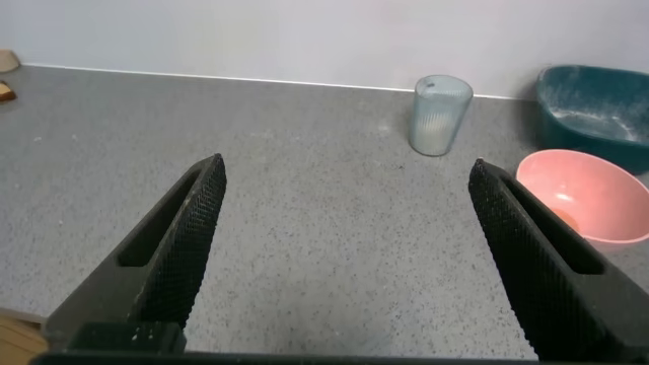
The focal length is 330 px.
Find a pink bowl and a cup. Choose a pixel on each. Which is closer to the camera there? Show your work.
Pink bowl: at (587, 195), depth ≈ 43.4 cm
Cup: at (440, 115), depth ≈ 49.0 cm
Compare the depths: 43.4 < 49.0
Closer: pink bowl
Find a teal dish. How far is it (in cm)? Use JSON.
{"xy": [598, 101], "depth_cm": 57.6}
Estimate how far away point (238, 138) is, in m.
0.61
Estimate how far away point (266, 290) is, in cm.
39.7
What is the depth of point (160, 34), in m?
0.73
